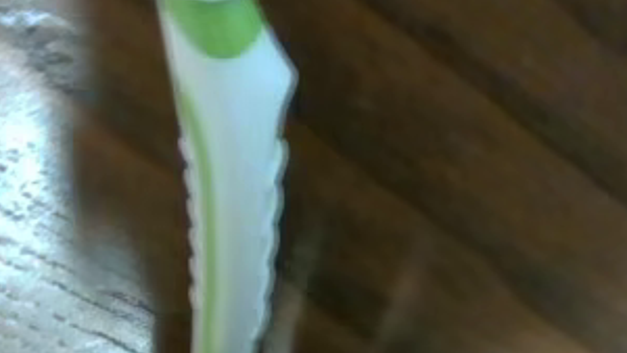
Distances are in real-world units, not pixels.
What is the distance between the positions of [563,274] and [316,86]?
39mm

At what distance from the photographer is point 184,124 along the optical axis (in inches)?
2.89

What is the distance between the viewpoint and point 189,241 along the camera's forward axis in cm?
8.1

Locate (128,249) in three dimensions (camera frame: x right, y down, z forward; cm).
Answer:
(-2.3, 0.9, 8.2)

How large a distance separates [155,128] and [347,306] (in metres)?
0.033

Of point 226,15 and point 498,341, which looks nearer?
point 226,15

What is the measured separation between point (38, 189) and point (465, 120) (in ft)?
0.163

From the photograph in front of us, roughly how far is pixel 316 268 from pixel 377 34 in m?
0.029

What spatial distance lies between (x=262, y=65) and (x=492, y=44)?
0.080 feet

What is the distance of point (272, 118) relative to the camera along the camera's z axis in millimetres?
73

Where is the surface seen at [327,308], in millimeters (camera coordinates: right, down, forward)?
(1, 17, 87)

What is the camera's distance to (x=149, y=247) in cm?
8.2

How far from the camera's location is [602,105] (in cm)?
7.9

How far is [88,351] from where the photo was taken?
0.087 metres

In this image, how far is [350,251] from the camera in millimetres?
84

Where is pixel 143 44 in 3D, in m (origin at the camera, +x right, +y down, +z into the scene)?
(-0.018, -0.014, 0.072)

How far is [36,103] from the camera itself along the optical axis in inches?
2.88

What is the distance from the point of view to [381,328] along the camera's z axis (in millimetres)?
89

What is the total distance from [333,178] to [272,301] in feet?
0.060
